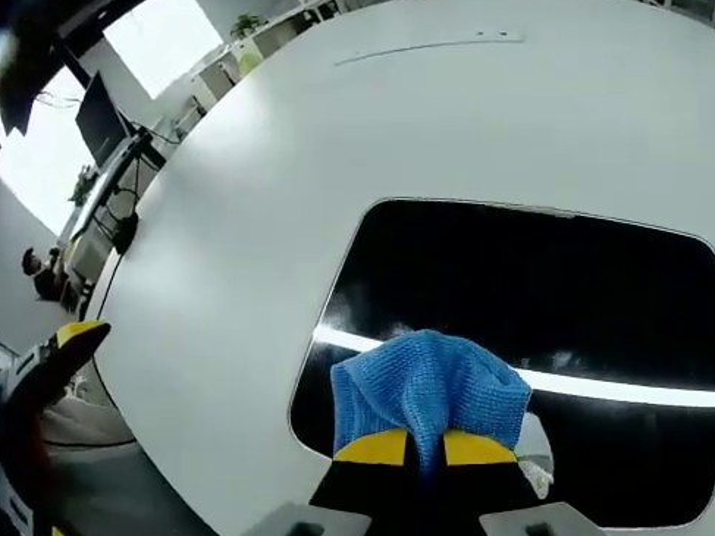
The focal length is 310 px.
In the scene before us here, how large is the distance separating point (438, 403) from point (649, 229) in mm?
155

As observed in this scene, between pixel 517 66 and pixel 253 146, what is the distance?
33.4 cm

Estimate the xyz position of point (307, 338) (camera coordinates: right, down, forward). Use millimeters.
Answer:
(-31, 42, 181)

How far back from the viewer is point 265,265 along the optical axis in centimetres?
23.2

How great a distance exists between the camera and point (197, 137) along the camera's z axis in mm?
591

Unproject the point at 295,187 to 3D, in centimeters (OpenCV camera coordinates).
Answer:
(-5.7, -7.2, 26.8)

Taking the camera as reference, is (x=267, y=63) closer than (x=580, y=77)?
No

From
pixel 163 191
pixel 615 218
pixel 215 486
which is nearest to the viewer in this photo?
pixel 615 218

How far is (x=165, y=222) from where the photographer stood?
0.400 metres

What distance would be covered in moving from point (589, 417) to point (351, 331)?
127 millimetres

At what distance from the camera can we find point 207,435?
0.587ft

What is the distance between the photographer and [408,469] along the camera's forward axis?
77mm

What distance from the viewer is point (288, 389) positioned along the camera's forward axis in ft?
0.553

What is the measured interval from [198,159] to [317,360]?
0.475 m

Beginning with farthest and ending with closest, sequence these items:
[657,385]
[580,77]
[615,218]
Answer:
[580,77], [615,218], [657,385]

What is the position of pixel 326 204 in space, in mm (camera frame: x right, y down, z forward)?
(-24, -49, 236)

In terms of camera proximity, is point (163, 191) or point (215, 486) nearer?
point (215, 486)

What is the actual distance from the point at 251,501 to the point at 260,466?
0.087 ft

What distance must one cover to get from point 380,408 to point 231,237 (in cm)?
23.5

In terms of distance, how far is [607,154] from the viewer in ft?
0.504

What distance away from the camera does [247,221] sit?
0.909ft

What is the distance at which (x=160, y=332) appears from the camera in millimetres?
264

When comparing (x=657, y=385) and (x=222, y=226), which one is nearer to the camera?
(x=657, y=385)
